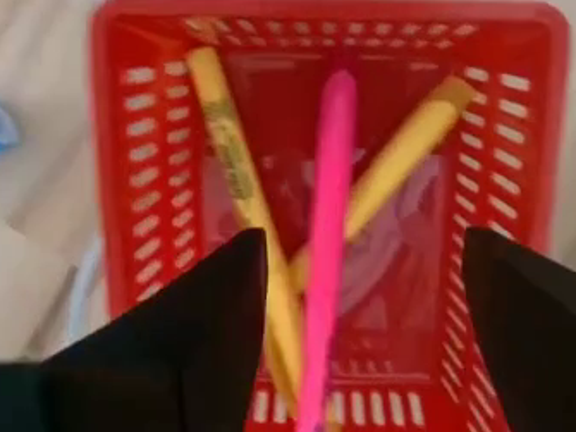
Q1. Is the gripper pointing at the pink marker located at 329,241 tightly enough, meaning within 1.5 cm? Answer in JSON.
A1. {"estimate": false}

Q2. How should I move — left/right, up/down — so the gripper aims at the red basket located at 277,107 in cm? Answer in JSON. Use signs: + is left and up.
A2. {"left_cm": 2.4, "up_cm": 0.8}

